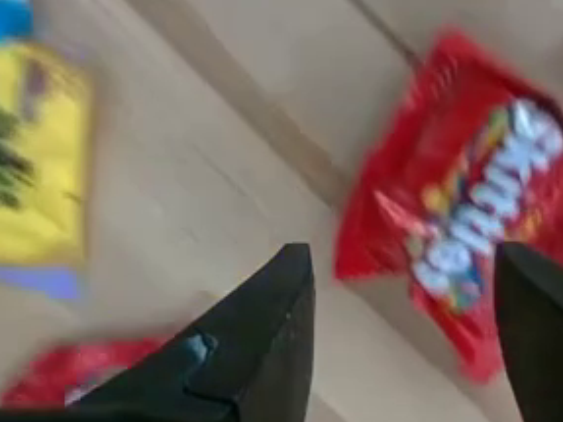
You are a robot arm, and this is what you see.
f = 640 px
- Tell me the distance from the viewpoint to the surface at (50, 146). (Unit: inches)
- 7.2 inches
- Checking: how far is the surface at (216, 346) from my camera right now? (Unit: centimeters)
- 6.9 centimeters
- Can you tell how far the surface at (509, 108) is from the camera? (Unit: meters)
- 0.151 meters
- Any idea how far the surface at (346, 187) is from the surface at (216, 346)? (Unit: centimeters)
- 11.3 centimeters
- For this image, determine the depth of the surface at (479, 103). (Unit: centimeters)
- 15.3 centimeters
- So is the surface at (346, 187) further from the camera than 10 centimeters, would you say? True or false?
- True
